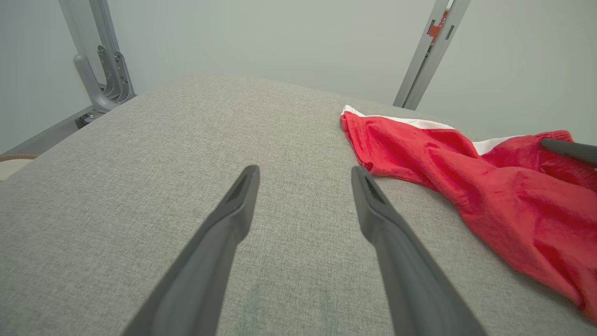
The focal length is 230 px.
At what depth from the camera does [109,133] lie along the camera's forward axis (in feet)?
0.85

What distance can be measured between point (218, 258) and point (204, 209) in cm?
14.0

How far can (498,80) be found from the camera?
629 mm

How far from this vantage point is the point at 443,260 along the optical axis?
185 millimetres

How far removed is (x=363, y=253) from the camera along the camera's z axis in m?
0.18

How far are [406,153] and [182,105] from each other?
0.30 metres

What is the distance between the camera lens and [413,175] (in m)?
0.25

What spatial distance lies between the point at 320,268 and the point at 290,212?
53 millimetres

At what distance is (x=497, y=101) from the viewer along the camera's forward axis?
0.66 m

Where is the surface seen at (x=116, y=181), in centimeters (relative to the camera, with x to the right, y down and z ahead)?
(-16.8, 2.0, 20.4)

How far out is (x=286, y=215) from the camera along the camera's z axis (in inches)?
7.83

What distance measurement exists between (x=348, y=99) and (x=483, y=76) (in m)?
0.50

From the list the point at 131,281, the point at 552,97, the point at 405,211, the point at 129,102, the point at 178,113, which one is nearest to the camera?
the point at 131,281

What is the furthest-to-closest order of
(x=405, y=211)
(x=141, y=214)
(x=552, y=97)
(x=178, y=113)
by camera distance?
(x=552, y=97), (x=178, y=113), (x=405, y=211), (x=141, y=214)

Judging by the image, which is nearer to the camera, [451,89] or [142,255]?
[142,255]

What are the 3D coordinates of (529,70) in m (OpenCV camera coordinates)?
(0.639, -0.247, 0.599)

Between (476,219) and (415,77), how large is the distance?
0.59m

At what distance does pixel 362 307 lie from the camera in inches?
6.08

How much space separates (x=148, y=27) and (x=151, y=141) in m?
0.72

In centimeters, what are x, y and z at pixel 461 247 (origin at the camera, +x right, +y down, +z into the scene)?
(14.3, 7.8, 19.6)

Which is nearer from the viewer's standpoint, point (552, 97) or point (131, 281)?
point (131, 281)

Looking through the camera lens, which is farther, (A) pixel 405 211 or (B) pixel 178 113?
(B) pixel 178 113

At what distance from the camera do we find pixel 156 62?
801 millimetres
